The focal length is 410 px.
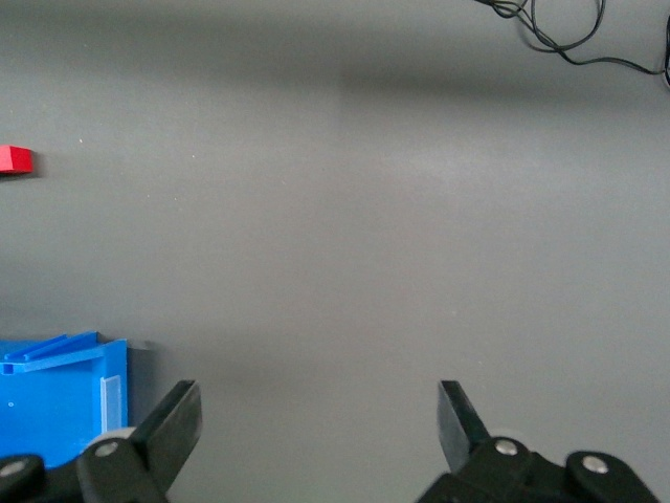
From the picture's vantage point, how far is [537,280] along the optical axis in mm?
592

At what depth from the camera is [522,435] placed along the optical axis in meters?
0.612

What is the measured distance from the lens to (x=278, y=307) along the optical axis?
61.9 centimetres

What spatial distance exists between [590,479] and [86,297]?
2.337 ft

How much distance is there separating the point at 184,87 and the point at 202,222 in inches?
7.98

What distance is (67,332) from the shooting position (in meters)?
0.644

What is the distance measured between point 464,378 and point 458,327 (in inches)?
3.15

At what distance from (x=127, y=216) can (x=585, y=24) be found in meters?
0.723

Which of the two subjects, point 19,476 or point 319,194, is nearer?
point 19,476

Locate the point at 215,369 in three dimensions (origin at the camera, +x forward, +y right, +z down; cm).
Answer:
(63.4, -19.2, 18.2)

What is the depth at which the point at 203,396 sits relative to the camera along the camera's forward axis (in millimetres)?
639

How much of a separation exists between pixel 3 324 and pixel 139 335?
0.751ft

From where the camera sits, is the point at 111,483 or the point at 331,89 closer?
the point at 111,483

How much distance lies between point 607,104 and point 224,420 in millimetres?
739

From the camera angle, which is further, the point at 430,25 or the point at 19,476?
the point at 430,25

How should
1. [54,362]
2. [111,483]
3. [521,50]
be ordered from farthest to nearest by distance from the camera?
[521,50]
[54,362]
[111,483]

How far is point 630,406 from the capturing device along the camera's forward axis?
0.599 meters

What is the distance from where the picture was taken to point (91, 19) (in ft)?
1.978

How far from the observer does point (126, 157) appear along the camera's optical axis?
61.6 cm

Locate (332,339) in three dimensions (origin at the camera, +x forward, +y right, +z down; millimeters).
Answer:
(618, -8, 131)

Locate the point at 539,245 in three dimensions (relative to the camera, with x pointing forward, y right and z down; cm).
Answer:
(58.8, 29.4, -1.1)

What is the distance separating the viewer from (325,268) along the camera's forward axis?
610 millimetres

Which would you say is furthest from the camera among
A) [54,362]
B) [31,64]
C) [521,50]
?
[31,64]
